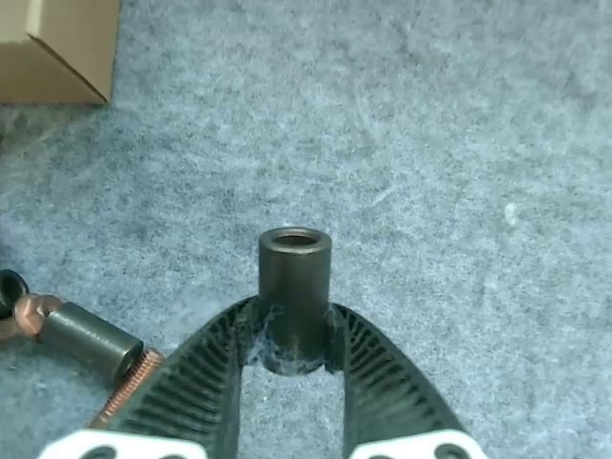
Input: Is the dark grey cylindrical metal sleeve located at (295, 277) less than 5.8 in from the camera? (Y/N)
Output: Y
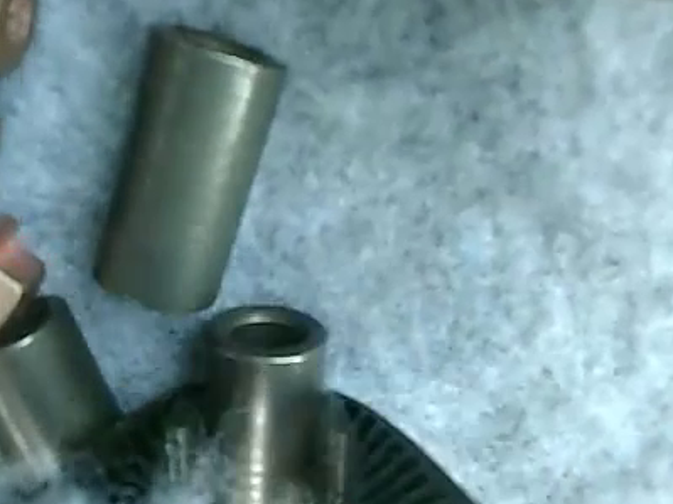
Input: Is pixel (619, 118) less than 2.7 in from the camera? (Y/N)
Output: N
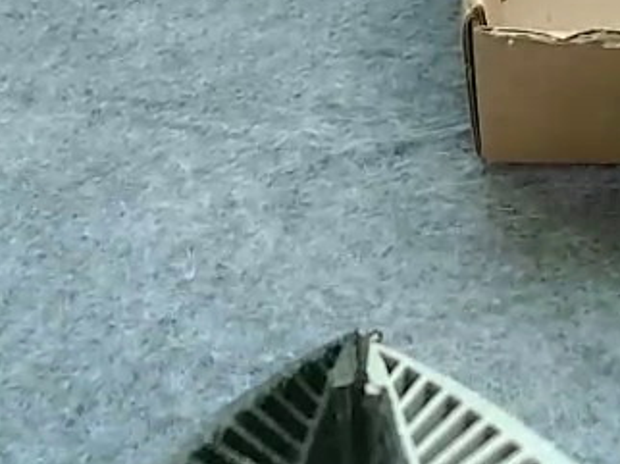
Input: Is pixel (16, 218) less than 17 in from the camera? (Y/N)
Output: Y
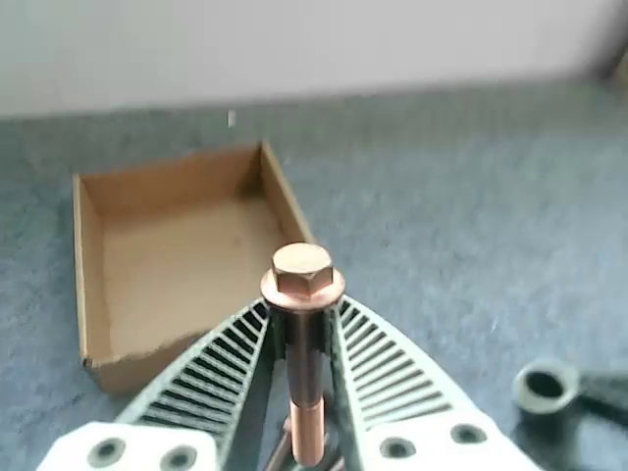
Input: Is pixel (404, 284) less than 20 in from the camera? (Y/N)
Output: Y
